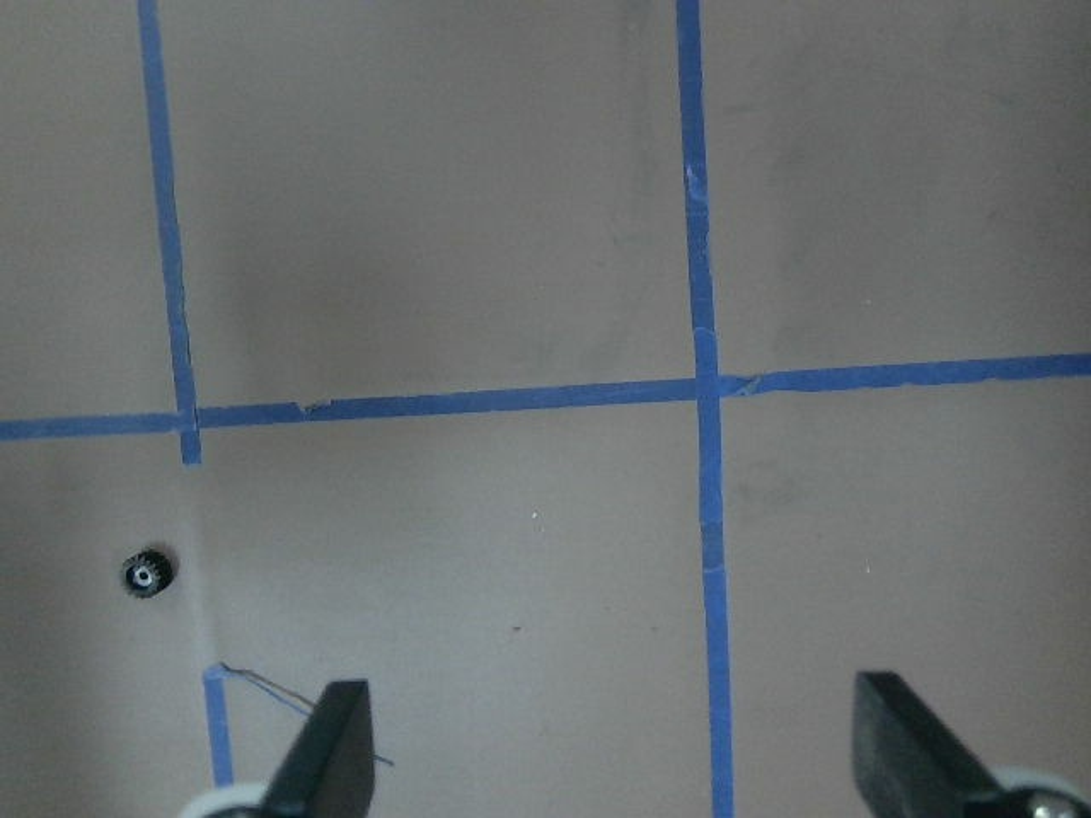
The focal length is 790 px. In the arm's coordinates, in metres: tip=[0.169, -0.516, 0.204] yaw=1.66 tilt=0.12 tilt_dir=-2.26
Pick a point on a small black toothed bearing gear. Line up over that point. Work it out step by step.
Small black toothed bearing gear: pixel (145, 571)
Spot straight below the gripper: (615, 521)
Gap right in the image ≈ -0.227 m
Gap up in the image ≈ -0.023 m
Image right, in the arm's axes = (cos(yaw), sin(yaw)) = (cos(1.66), sin(1.66)) = (-0.089, 0.996)
Image up, in the arm's axes = (-sin(yaw), cos(yaw)) = (-0.996, -0.089)
Move = gap right × image right + gap up × image up = -0.227 × (-0.089, 0.996) + (-0.023) × (-0.996, -0.089) = (0.043, -0.224) m
Target = tip + move = (0.169, -0.516) + (0.043, -0.224) = (0.212, -0.740) m
Length of the move = √(0.043² + (-0.224)²) = 0.228 m
Lined up before moving (within 0.02 m)? 0.228 ≥ 0.02, so no
